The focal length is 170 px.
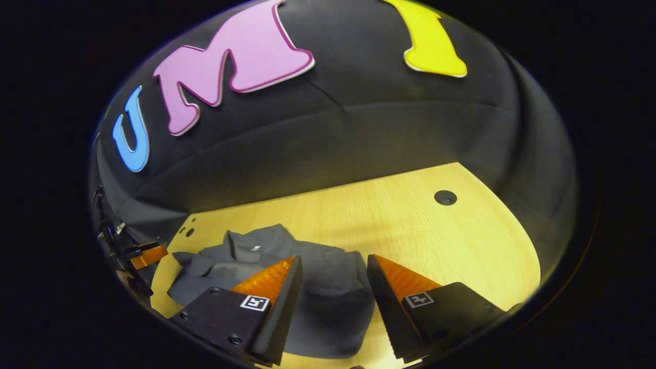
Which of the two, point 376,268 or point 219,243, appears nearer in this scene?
point 376,268

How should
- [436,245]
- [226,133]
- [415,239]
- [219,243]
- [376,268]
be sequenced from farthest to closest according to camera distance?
[219,243] → [226,133] → [415,239] → [436,245] → [376,268]

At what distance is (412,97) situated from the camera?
0.247m

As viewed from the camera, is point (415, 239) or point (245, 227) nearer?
point (415, 239)

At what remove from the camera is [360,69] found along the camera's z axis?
21.0 cm

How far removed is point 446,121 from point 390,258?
0.360 metres

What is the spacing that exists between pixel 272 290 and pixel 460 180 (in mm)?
454

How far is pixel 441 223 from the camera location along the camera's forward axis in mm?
249

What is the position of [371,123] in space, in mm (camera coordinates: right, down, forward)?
(85, -148, 297)

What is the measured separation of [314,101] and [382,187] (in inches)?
10.75

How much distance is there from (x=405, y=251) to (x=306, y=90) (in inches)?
13.91

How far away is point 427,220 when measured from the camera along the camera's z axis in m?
0.269

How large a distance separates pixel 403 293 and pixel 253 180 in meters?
0.420

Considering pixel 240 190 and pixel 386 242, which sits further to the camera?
pixel 240 190

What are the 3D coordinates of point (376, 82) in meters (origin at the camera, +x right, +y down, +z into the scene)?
(0.085, -0.217, 0.229)

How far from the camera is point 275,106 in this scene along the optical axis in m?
0.254

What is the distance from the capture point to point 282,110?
26.4cm

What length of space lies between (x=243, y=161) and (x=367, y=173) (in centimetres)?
30.9

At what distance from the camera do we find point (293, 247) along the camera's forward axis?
306 millimetres

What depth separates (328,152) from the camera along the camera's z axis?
35.0 centimetres

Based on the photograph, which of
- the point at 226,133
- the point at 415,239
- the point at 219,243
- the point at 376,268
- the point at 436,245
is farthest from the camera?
the point at 219,243

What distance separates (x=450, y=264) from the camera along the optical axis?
0.177 m

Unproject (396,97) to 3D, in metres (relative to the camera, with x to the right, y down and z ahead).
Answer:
(0.131, -0.199, 0.252)
